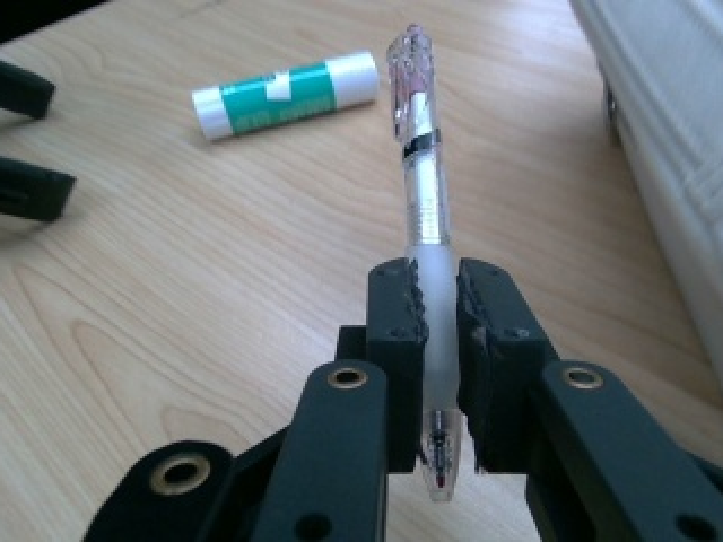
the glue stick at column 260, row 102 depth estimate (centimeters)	25
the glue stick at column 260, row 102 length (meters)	0.09
